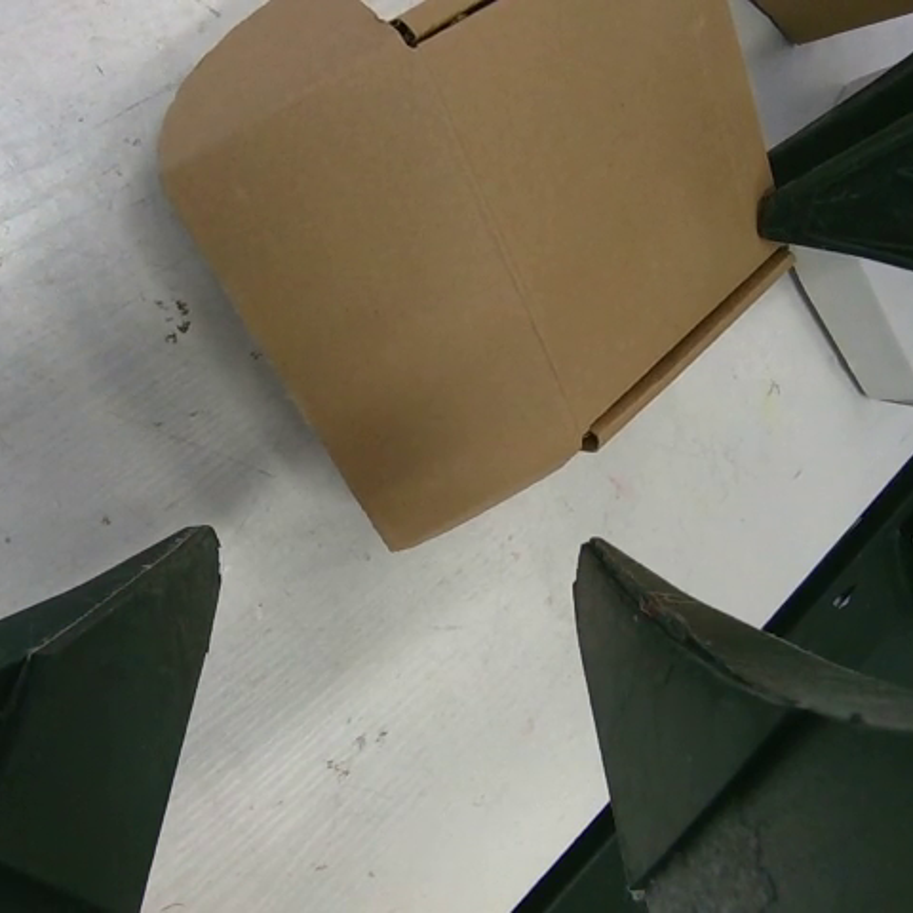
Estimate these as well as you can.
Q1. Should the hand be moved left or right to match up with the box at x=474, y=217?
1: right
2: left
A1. 1: right

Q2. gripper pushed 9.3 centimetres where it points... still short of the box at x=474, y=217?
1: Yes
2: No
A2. 2: No

